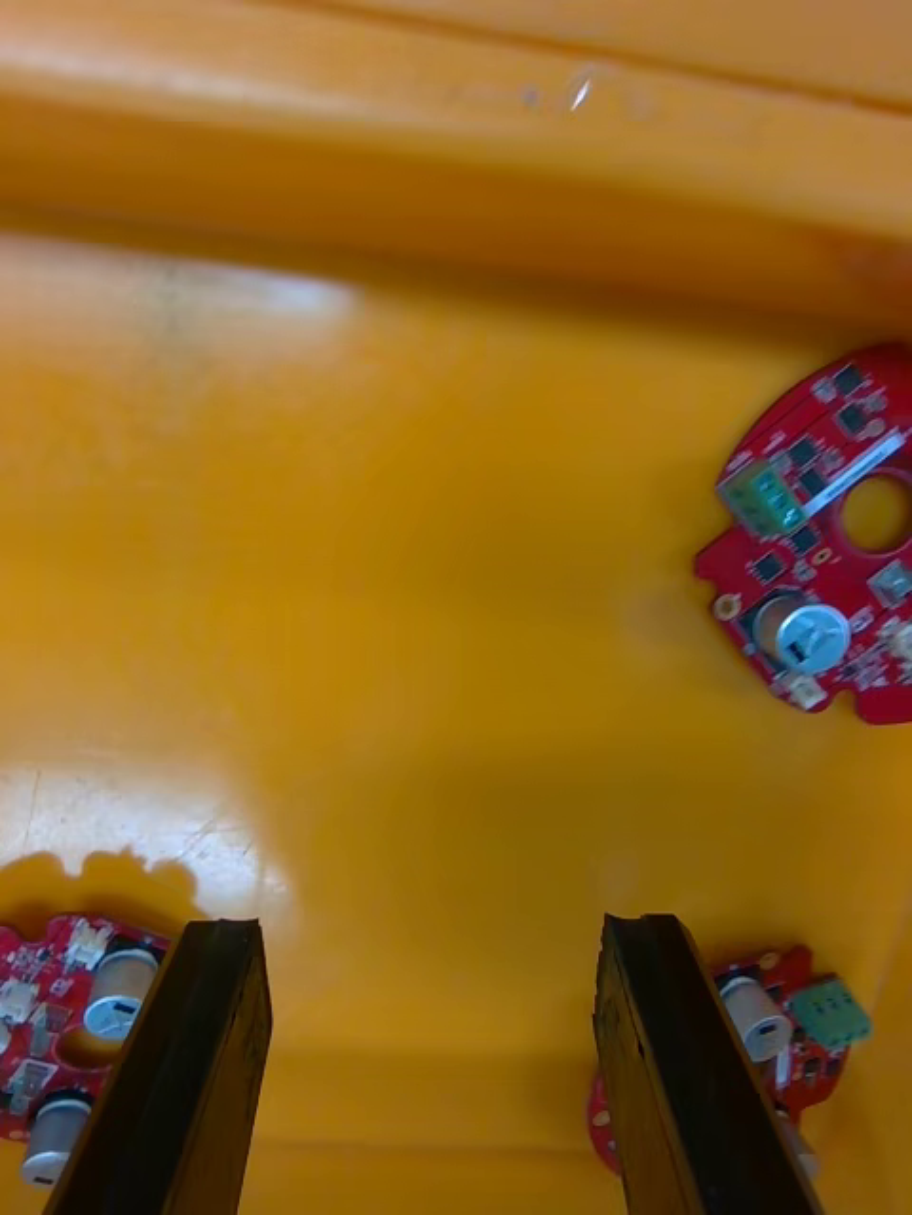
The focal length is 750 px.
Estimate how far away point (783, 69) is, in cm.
9.8
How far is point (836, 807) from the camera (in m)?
0.211
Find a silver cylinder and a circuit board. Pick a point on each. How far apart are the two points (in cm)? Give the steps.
Silver cylinder: at (118, 990), depth: about 18.5 cm
Circuit board: at (787, 579), depth: about 18.1 cm
Gap across the image: about 19.4 cm
Depth gap = 18.5 - 18.1 = 0.4 cm
Distance = sqrt(gap across the image^2 + depth gap^2) = sqrt(19.4^2 + 0.4^2) = 19.4 cm
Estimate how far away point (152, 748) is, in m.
0.192
